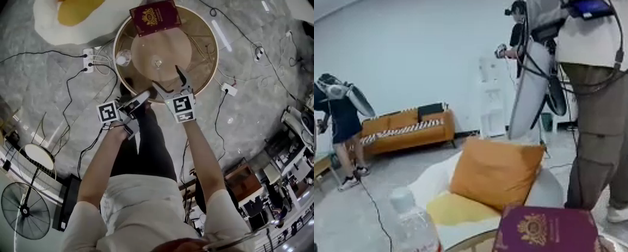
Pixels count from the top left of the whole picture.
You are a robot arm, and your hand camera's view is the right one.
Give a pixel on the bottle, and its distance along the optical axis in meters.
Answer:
[420, 244], 0.209 meters

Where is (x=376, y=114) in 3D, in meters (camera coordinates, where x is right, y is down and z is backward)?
(-1.770, -0.293, -3.275)

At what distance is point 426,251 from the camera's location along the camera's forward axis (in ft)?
0.70

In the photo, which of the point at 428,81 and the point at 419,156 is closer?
the point at 419,156

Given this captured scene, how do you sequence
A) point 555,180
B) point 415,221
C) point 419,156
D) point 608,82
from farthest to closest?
point 419,156
point 555,180
point 608,82
point 415,221

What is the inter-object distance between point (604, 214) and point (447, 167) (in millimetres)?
1130

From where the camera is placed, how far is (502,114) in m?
3.10

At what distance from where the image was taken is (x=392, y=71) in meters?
3.14

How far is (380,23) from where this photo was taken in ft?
9.73

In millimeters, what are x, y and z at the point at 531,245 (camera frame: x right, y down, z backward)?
(127, 232, -296)

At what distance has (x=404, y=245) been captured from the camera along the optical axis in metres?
0.20

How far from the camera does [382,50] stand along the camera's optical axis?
3.06 metres

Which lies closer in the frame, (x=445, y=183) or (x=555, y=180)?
(x=555, y=180)

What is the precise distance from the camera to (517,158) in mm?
939

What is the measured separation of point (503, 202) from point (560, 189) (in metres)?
0.29

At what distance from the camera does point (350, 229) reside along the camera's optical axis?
3.629ft

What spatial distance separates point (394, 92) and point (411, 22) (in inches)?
49.26

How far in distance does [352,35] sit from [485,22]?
231.2cm
